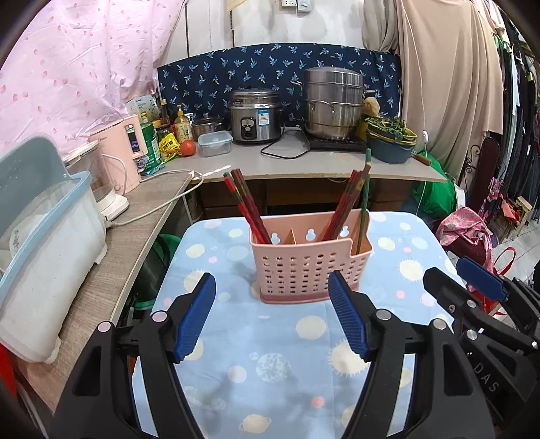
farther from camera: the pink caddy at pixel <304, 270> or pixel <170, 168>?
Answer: pixel <170, 168>
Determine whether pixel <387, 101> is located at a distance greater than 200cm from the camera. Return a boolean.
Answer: false
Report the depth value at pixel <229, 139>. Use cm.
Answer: 81.8cm
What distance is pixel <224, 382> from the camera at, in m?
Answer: 0.234m
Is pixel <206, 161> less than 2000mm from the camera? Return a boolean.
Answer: true
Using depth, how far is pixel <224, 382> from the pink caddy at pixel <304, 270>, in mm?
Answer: 215mm
